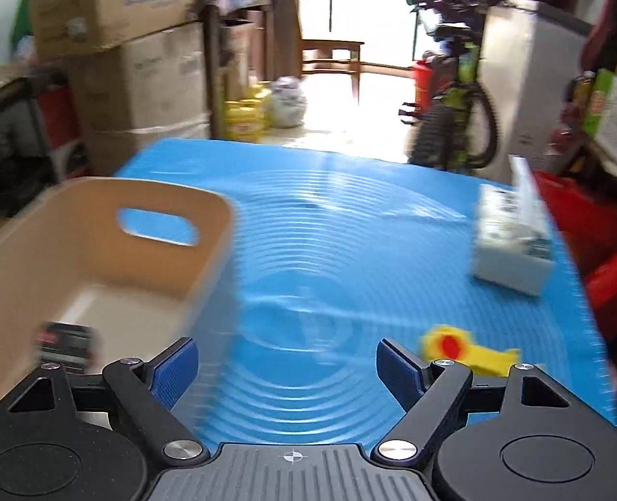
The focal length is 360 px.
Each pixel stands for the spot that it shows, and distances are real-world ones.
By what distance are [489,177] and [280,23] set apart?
4.427 ft

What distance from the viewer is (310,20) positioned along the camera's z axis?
2568 millimetres

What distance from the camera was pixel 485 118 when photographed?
123.6cm

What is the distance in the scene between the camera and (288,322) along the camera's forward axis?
12.69 inches

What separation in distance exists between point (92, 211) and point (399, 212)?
1.174 feet

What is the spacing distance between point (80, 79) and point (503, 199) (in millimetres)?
1054

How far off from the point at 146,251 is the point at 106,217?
0.169 feet

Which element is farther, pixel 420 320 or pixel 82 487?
pixel 420 320

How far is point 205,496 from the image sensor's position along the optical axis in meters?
0.04

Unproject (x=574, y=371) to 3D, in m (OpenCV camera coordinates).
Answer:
(0.265, 0.117, 0.275)

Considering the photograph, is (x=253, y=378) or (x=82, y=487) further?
(x=253, y=378)

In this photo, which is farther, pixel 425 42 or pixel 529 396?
pixel 425 42

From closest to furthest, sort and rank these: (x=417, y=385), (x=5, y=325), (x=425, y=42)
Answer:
(x=417, y=385) < (x=5, y=325) < (x=425, y=42)

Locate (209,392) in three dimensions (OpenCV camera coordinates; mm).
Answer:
(-72, 104, 246)

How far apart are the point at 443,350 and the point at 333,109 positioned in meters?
1.96

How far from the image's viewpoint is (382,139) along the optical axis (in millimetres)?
1747

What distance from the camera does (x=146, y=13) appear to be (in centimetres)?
75.5

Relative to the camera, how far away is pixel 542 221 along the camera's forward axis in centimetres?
37.0

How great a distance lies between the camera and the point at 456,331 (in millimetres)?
286

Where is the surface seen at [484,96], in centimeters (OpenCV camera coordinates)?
(65.9, -57.8, 115.9)

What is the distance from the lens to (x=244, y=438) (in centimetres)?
23.7

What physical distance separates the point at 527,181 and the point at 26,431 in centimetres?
43.1

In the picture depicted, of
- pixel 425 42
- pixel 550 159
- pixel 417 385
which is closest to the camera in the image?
pixel 417 385
